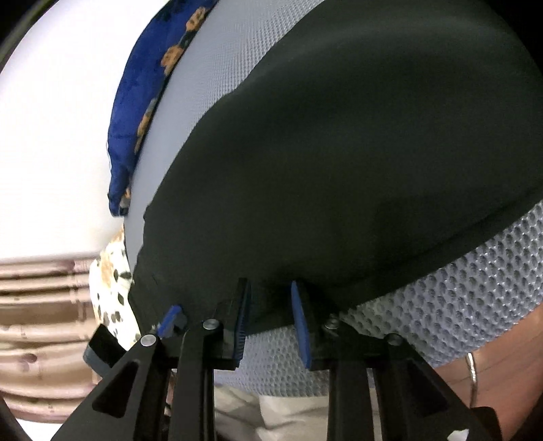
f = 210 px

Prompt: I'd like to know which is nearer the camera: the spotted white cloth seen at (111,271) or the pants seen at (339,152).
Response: The pants

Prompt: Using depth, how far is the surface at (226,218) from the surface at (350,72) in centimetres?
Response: 13.5 centimetres

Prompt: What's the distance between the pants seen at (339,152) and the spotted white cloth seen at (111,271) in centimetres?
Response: 88.6 centimetres

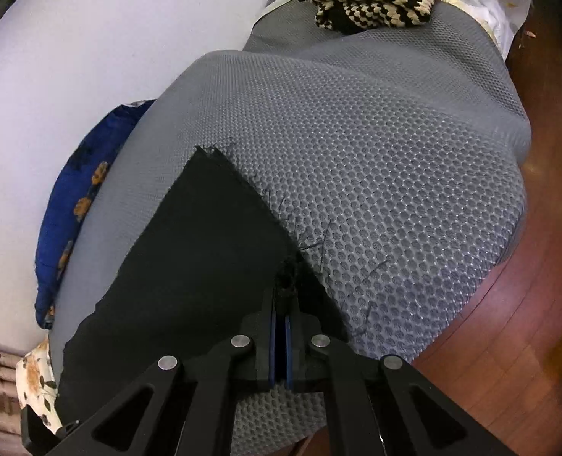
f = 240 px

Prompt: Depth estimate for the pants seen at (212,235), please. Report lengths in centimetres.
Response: 16.8 centimetres

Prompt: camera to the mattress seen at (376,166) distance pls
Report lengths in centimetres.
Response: 13.3 centimetres

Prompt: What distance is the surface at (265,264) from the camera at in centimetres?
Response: 14.1 centimetres

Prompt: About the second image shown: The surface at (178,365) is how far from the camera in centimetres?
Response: 6.4 centimetres

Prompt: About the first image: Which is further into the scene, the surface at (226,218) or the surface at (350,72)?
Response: The surface at (226,218)

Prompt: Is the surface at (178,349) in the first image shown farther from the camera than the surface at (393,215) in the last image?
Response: Nope

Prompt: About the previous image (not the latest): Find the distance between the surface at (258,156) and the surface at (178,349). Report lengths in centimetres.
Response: 12.2 centimetres

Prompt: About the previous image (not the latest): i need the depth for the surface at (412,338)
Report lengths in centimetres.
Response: 7.5 centimetres

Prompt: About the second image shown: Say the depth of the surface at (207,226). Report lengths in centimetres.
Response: 17.3 centimetres

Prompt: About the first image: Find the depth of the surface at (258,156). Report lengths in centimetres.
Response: 13.8 centimetres

